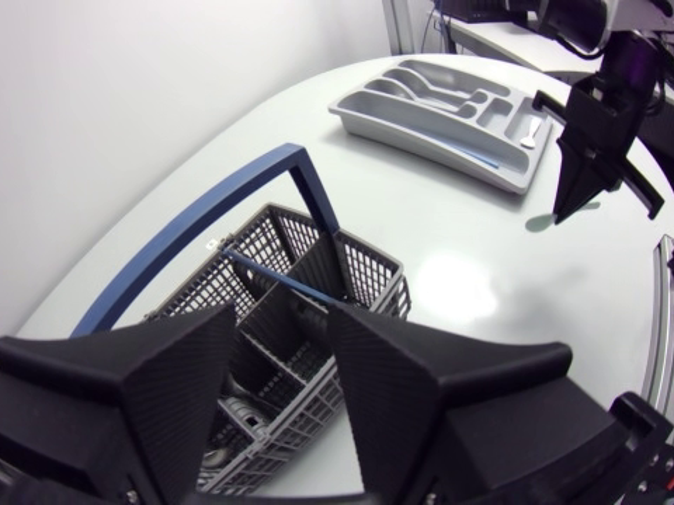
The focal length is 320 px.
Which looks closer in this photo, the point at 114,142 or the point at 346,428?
the point at 346,428

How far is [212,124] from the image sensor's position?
0.657m

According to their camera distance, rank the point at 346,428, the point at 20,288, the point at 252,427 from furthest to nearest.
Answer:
1. the point at 20,288
2. the point at 346,428
3. the point at 252,427

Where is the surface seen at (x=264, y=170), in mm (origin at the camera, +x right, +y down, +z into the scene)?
(-41, -47, 175)

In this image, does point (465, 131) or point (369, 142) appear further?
point (369, 142)

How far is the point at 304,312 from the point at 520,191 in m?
0.324

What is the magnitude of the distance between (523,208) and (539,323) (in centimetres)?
16.8

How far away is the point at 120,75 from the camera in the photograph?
0.427 meters

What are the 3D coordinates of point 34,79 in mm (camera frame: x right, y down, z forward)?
(-497, -290, 288)

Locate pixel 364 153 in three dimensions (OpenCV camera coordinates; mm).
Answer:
(49, -163, 512)

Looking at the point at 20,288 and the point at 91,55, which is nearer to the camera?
the point at 91,55

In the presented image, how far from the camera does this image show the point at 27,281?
404 millimetres

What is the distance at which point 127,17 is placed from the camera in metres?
0.376

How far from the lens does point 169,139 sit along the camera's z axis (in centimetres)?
58.0

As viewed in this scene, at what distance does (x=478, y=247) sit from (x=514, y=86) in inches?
19.74

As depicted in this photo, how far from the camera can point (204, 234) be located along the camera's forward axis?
0.463m

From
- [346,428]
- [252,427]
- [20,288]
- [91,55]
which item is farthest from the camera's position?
[20,288]

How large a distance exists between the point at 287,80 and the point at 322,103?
0.219m

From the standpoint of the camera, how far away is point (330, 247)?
10.72 inches

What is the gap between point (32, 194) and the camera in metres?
0.370

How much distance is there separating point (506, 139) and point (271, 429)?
47.7 centimetres

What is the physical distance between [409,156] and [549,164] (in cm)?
24.6

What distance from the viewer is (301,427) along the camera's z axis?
0.205 m
